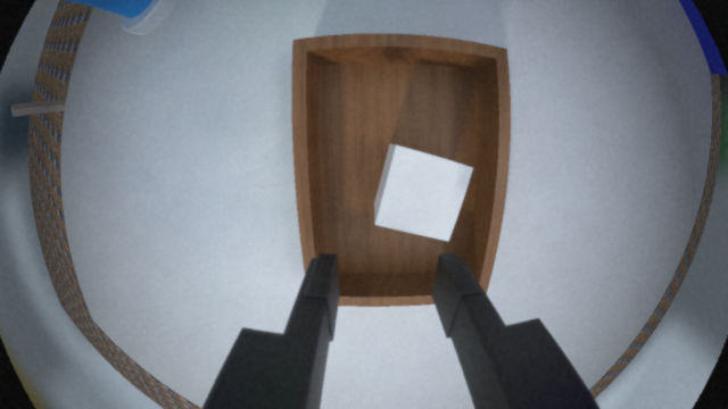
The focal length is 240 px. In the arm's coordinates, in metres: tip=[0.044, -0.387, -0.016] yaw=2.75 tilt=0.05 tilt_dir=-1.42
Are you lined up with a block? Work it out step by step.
Block: at (420, 193)
Spot straight below the gripper: (382, 224)
Error right in the image: about 0.016 m
Error up in the image: about 0.030 m
Image right, in the arm's axes = (cos(yaw), sin(yaw)) = (cos(2.75), sin(2.75)) = (-0.924, 0.382)
Image up, in the arm's axes = (-sin(yaw), cos(yaw)) = (-0.382, -0.924)
Move = error right * image right + error up * image up = 0.016 * (-0.924, 0.382) + 0.030 * (-0.382, -0.924) = (-0.026, -0.022) m
New position = tip + move = (0.044, -0.387) + (-0.026, -0.022) = (0.018, -0.409) m
Length of the move = sqrt((-0.026)^2 + (-0.022)^2) = 0.034 m
Lined up (within 0.02 m)? 0.034 >= 0.02, so no
